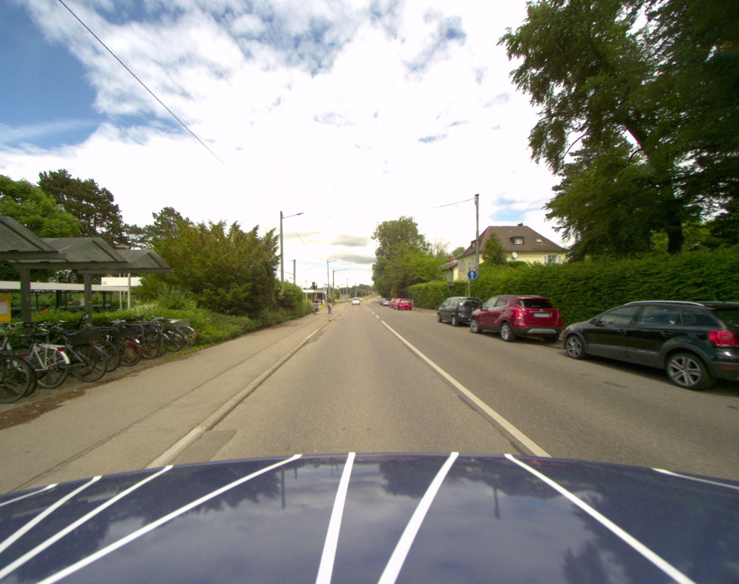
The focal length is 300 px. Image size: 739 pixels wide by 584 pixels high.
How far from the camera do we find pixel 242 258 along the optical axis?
1297 centimetres

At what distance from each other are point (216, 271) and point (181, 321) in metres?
3.52

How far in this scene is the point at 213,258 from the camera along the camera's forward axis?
495 inches

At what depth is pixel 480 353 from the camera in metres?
9.25

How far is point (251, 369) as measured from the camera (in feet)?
23.4

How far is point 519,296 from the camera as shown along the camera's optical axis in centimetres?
1679

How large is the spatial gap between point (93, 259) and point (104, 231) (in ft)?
146

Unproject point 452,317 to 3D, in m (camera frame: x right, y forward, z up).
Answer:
(4.45, 16.86, -1.41)

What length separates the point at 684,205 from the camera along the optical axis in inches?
590

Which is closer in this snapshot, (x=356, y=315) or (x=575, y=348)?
(x=575, y=348)

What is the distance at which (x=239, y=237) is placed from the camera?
14.6 meters

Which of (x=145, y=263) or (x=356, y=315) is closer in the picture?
(x=145, y=263)

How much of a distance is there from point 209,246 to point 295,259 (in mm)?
23919

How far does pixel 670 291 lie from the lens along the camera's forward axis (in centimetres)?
927

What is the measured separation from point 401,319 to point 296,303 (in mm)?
7706

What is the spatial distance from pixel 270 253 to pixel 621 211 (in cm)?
1934

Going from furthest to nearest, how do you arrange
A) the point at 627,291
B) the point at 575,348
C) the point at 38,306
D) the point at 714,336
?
the point at 38,306
the point at 627,291
the point at 575,348
the point at 714,336

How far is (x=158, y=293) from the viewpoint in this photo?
12.3m

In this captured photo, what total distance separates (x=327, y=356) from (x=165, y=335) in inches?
184

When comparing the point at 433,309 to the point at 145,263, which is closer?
the point at 145,263

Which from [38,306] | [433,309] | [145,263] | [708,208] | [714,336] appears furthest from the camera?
[433,309]

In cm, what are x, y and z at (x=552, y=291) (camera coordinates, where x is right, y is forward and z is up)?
(814, 1419, 1)

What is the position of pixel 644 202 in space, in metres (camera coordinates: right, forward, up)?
(14.99, 17.76, 4.87)
